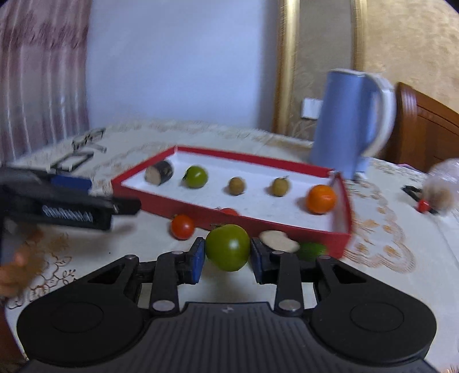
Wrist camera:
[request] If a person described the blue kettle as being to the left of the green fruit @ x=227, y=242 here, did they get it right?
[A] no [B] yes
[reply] [A] no
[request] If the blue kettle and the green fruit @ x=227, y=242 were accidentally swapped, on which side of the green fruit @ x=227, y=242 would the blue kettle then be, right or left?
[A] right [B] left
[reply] [B] left
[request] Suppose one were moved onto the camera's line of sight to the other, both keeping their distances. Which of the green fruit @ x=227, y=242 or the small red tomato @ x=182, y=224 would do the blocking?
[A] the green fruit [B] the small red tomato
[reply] [A] the green fruit
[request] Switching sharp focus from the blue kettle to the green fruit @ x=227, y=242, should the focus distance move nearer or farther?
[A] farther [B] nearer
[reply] [B] nearer
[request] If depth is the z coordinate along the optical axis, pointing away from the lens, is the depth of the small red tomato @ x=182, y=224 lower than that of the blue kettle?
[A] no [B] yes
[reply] [B] yes
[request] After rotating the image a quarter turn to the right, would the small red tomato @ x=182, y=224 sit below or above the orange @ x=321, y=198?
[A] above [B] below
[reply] [A] above
